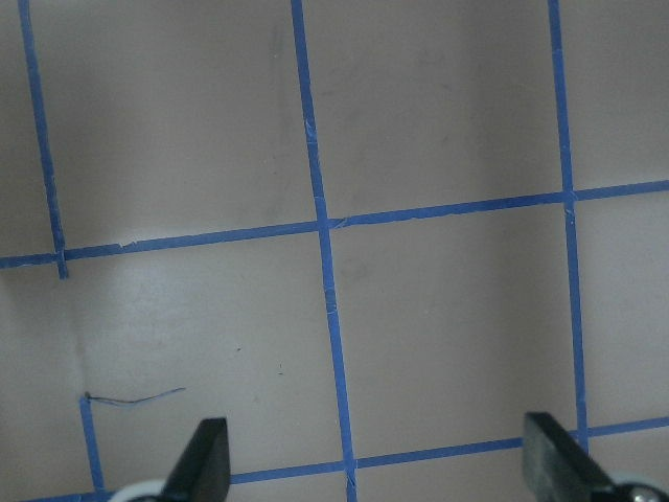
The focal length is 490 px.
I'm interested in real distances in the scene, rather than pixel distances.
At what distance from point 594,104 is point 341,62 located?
244 millimetres

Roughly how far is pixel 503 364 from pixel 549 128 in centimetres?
23.3

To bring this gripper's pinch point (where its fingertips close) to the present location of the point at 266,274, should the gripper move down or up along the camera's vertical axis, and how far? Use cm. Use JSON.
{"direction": "up", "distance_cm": 3.5}

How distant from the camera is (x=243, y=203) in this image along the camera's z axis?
456 mm

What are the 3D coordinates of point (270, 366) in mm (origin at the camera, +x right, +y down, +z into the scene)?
(-65, 112, 472)

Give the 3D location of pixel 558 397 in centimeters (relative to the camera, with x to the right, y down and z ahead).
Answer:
(22.3, 14.8, 48.8)

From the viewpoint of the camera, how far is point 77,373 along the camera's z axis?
1.524 feet

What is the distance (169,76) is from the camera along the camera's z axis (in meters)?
0.443

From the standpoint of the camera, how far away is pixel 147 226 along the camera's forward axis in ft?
1.490

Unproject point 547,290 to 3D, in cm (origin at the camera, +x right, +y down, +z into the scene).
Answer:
(20.6, 3.8, 47.7)

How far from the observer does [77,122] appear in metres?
0.443

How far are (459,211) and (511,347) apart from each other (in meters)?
0.145

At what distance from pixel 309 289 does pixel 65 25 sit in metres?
0.325

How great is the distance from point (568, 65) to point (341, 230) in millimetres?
265

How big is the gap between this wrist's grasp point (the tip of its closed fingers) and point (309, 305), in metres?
0.310

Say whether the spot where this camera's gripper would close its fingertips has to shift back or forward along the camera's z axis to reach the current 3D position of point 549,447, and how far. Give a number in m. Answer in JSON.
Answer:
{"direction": "back", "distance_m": 0.033}

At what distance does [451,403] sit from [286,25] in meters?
0.393

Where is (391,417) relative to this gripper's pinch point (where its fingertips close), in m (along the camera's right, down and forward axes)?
(0.043, 0.108, 0.322)

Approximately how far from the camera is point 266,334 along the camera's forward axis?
0.469m

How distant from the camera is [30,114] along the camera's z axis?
440 mm

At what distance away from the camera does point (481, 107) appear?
457 millimetres

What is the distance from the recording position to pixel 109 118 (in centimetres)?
44.4
